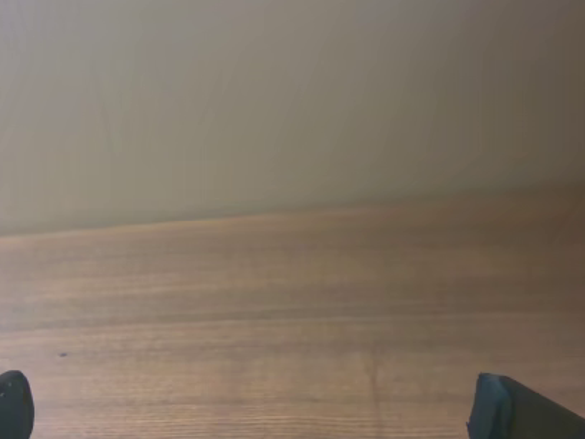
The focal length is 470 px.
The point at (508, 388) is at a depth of 8.9 centimetres.
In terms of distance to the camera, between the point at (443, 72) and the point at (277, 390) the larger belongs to the point at (443, 72).
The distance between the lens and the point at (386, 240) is 53.7 centimetres.
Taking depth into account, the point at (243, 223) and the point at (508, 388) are 53.4 centimetres apart.
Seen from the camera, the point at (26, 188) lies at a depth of 62.3 centimetres.
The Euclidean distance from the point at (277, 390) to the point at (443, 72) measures 42.2 centimetres.
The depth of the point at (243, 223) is 61.1 centimetres.
